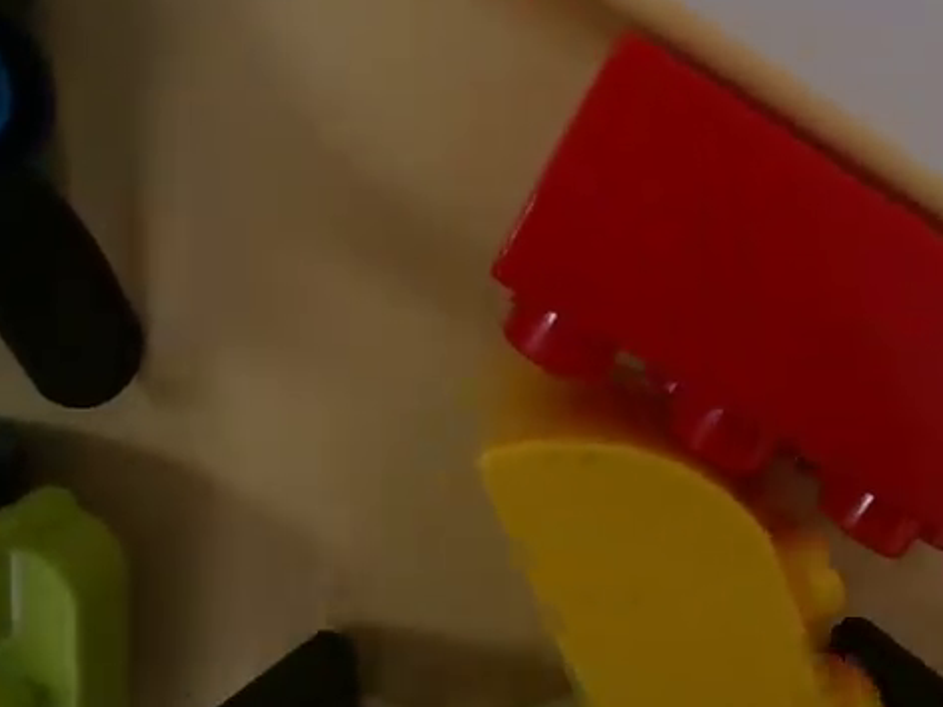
The left/right displacement of the yellow block seen at 706,648 relative to the tool tip is 1.0cm right.
